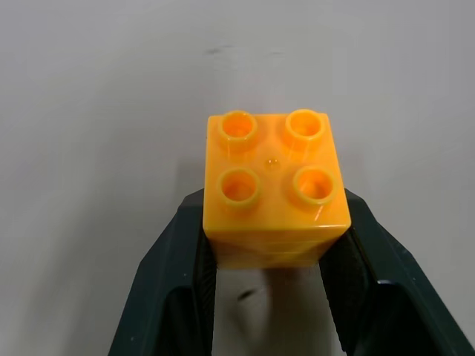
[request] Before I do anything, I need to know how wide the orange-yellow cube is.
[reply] 3.4 centimeters
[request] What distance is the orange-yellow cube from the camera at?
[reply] 6.7 centimeters
